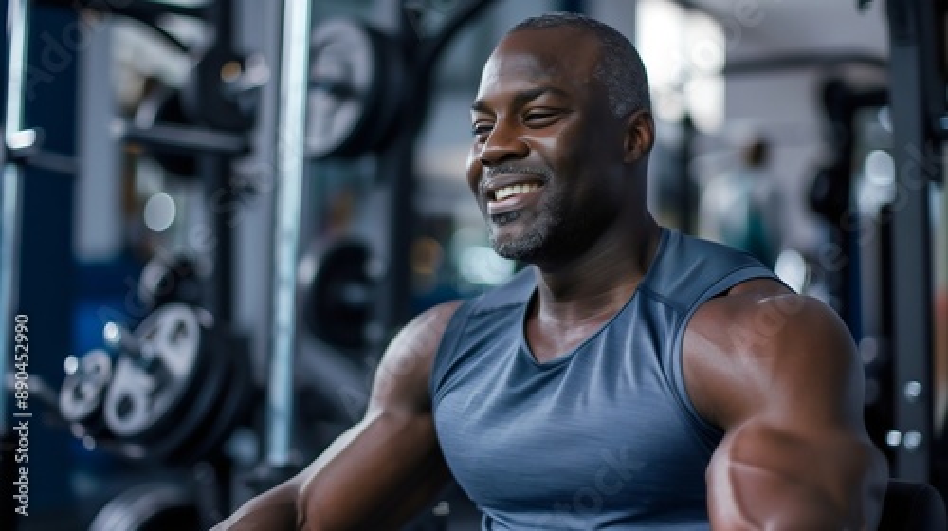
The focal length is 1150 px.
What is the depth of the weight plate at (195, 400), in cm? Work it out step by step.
Edge pixels: (228, 330), (159, 461)
True size ~ 30.1 cm
Apparent size = sqrt((228 - 159)**2 + (461 - 330)**2) = 148 px
Depth = focal length * true size / apparent size = 1150 * 30.1 / 148 = 233.9 cm
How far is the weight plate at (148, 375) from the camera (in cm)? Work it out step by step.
Edge pixels: (187, 304), (121, 437)
True size ~ 29.8 cm
Apparent size = sqrt((187 - 121)**2 + (437 - 304)**2) = 148 px
Depth = focal length * true size / apparent size = 1150 * 29.8 / 148 = 231.6 cm
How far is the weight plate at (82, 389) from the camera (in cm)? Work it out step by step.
Edge pixels: (99, 348), (71, 422)
True size ~ 15.6 cm
Apparent size = sqrt((99 - 71)**2 + (422 - 348)**2) = 79 px
Depth = focal length * true size / apparent size = 1150 * 15.6 / 79 = 227.1 cm
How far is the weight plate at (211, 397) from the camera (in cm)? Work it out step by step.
Edge pixels: (239, 336), (183, 463)
True size ~ 28.6 cm
Apparent size = sqrt((239 - 183)**2 + (463 - 336)**2) = 139 px
Depth = focal length * true size / apparent size = 1150 * 28.6 / 139 = 236.6 cm
